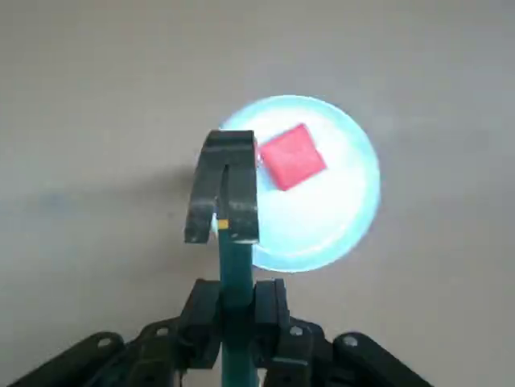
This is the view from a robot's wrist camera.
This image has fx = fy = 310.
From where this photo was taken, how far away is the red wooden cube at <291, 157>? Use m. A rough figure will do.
Roughly 0.29 m.
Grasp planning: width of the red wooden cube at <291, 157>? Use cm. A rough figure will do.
Roughly 5 cm.
